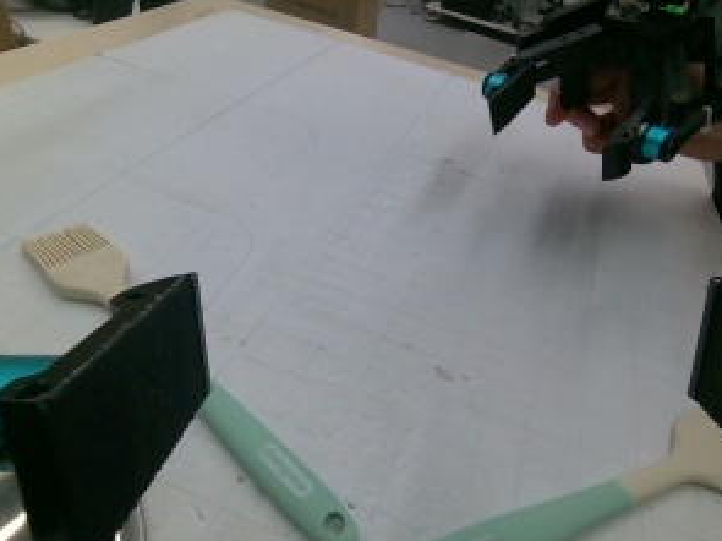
Q1. Can you tell if point (143, 439) is more than 20 cm away from the camera? True or false?
A1. False

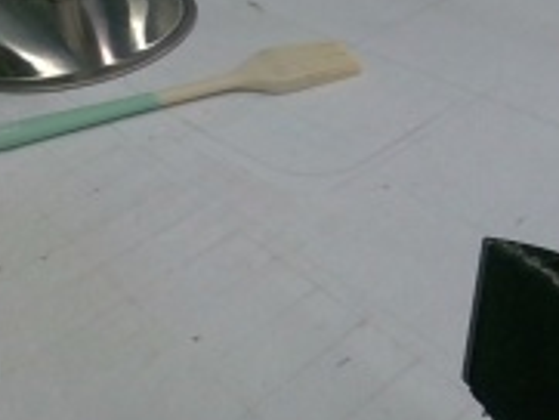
Q2. Can you tell if point (495, 69) is more than 13 cm away from the camera? True or false?
A2. True

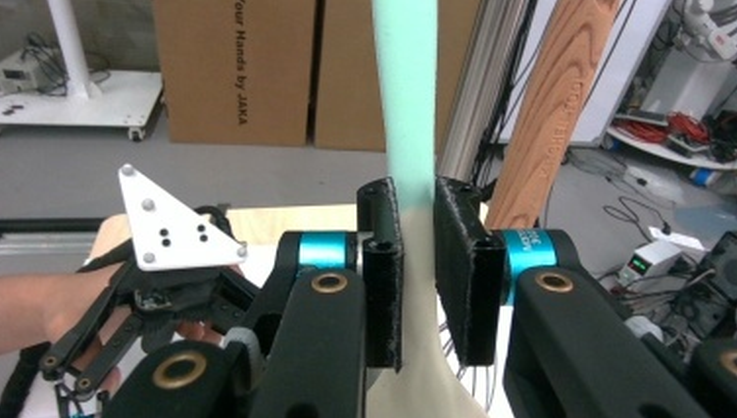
Q3. Can you tell if point (87, 55) is more than 410 cm away from the camera? True or false?
A3. False

